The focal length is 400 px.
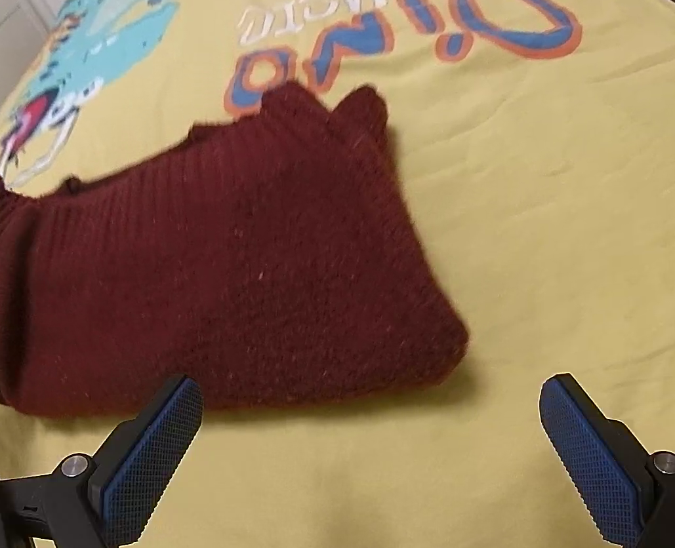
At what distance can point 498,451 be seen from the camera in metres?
0.167

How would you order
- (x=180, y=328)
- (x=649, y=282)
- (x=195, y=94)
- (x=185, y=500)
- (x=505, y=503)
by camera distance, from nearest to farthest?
(x=505, y=503) < (x=649, y=282) < (x=185, y=500) < (x=180, y=328) < (x=195, y=94)

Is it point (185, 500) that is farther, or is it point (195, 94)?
point (195, 94)

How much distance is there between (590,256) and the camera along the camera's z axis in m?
0.193

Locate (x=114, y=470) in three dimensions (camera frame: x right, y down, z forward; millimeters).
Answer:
(-47, 41, 68)

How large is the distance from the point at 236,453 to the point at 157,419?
13.2cm

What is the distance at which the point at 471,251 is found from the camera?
0.217 m

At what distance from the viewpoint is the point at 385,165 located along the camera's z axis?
0.235 meters

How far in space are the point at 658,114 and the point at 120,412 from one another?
0.439 metres

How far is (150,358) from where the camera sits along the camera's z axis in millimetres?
229

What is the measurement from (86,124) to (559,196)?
556 millimetres

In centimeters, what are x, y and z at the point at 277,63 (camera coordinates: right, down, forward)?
(-6.3, -20.6, 35.8)

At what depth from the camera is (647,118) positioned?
217 mm

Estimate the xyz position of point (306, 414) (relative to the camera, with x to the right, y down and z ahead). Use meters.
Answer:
(-0.017, 0.073, 0.203)

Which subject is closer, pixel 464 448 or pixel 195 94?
pixel 464 448

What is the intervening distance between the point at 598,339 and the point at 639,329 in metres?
0.025

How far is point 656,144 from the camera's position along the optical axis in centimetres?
20.6

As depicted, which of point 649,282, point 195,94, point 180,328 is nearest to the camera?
point 649,282

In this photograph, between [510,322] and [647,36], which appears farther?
[647,36]

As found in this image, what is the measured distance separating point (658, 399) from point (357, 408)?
6.19 inches

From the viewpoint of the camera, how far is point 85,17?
863mm

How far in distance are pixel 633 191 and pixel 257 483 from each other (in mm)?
280

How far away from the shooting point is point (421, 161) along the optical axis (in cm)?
25.3
